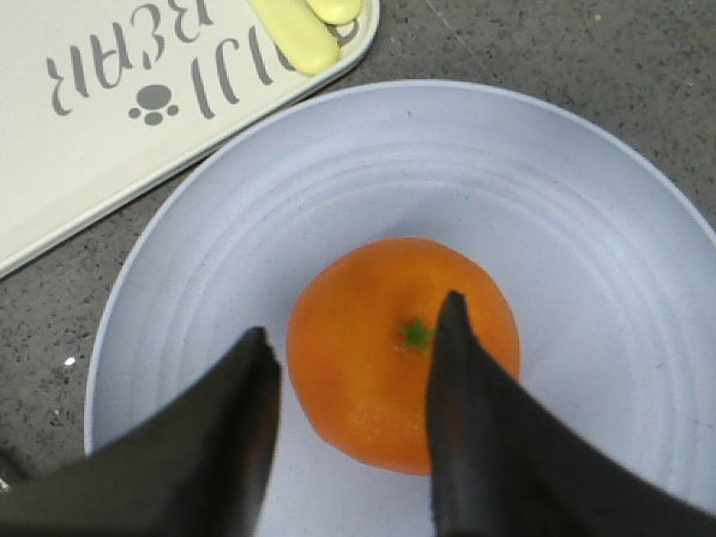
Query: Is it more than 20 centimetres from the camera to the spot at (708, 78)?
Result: yep
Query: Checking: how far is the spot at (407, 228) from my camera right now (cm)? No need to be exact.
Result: The spot at (407, 228) has a depth from the camera of 24 centimetres.
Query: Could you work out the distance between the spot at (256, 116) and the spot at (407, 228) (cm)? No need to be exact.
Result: Taking depth into account, the spot at (256, 116) and the spot at (407, 228) are 8 centimetres apart.
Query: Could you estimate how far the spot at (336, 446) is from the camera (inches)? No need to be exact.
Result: The distance from the camera to the spot at (336, 446) is 7 inches.
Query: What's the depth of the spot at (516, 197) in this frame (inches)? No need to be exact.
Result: Looking through the camera, the spot at (516, 197) is about 9 inches away.
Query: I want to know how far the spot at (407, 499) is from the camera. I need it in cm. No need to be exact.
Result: The spot at (407, 499) is at a depth of 22 centimetres.
